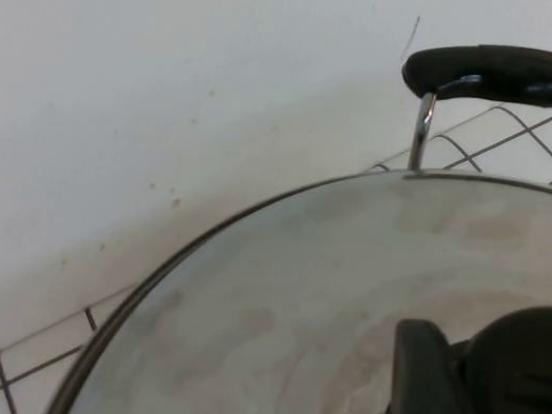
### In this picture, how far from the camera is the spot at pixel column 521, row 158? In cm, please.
44.8 cm

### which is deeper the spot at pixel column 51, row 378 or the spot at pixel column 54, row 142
the spot at pixel column 51, row 378

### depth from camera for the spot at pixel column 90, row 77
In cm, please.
26.2 cm

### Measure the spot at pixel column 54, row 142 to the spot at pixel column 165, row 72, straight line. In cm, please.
5.6 cm

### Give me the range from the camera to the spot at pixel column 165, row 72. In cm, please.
28.0 cm

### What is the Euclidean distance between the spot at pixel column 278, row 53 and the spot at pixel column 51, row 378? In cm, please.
22.3 cm

